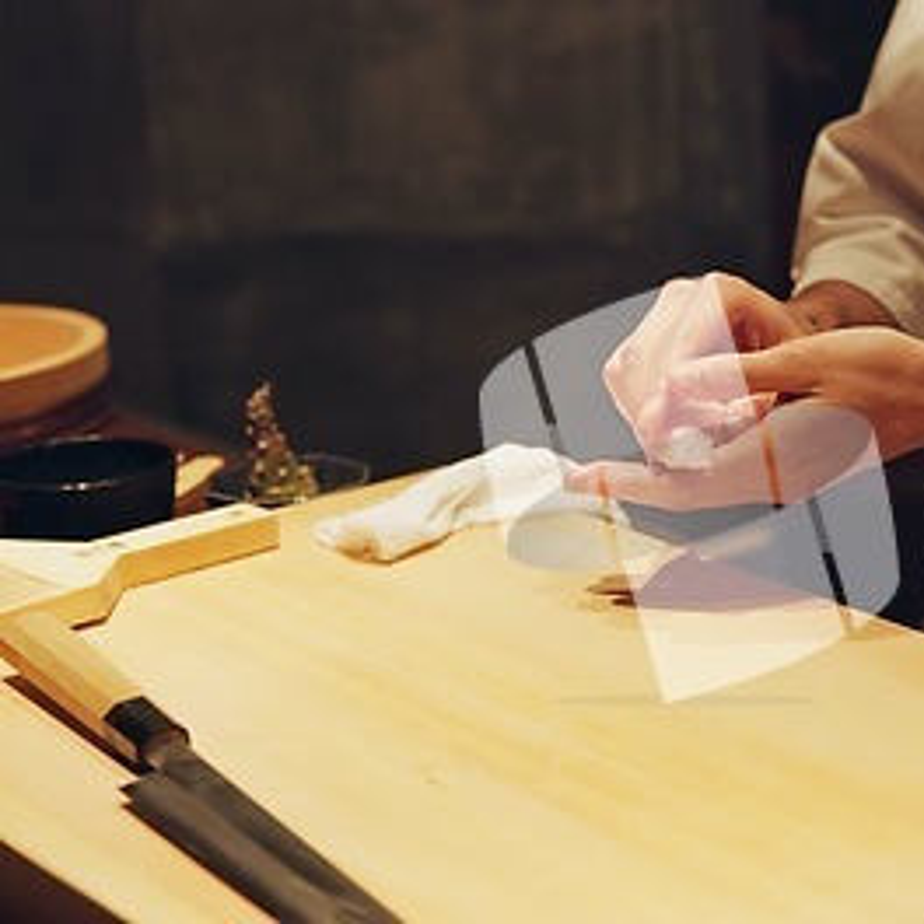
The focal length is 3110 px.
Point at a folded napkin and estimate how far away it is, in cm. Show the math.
Position in the image: (463, 502)
Endpoints: (316, 540), (610, 502)
Apparent size = √((610 - 316)² + (540 - 502)²) = 296 px
Actual size ≈ 15.0 cm
Depth = focal length × actual size / apparent size = 3110 × 15.0 / 296 = 157.6 cm
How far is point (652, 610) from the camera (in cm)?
148.0
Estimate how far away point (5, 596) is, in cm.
145.2
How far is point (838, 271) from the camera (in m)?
1.831
